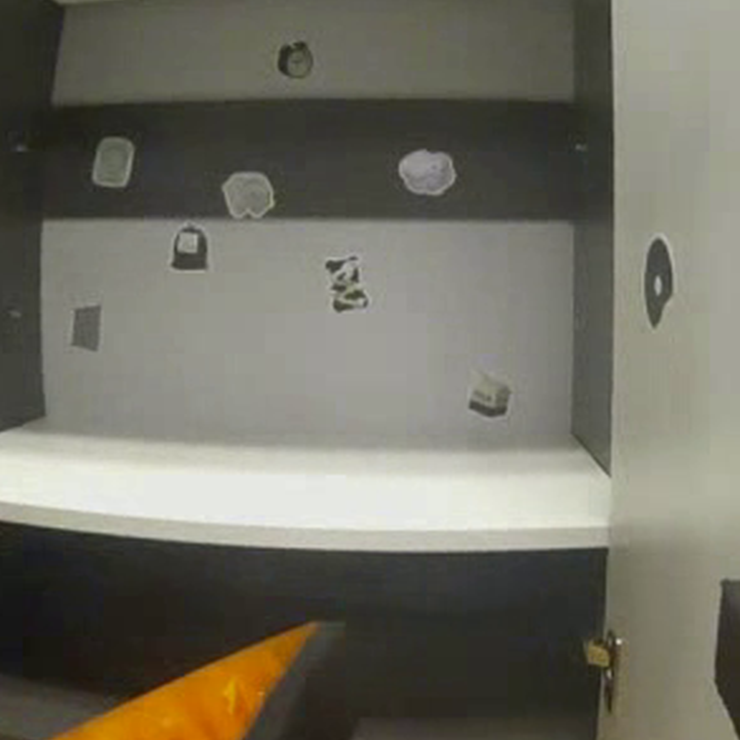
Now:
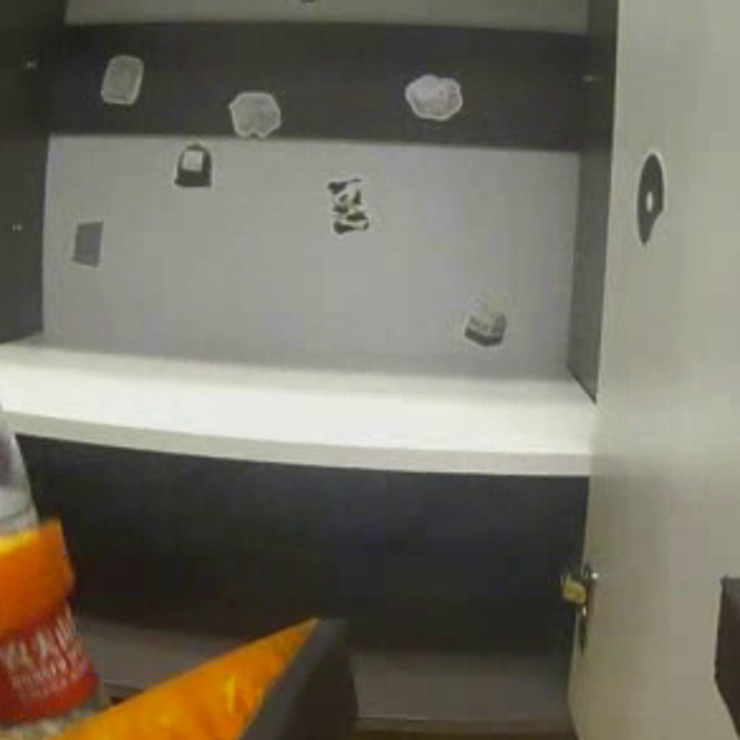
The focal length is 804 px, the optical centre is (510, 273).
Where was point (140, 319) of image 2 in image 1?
[143, 403]
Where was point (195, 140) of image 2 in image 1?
[190, 222]
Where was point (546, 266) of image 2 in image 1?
[547, 335]
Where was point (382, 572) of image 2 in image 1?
[401, 642]
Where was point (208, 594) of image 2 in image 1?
hidden
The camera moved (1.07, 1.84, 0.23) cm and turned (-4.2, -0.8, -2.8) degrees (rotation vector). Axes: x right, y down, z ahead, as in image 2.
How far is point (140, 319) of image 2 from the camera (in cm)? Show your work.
In image 1: (143, 403)
Lens distortion: too large to triangulate
Depth by eye ≈ 72.5 cm
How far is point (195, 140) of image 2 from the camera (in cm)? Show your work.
In image 1: (190, 222)
Lens distortion: too large to triangulate
Depth by eye ≈ 71.1 cm
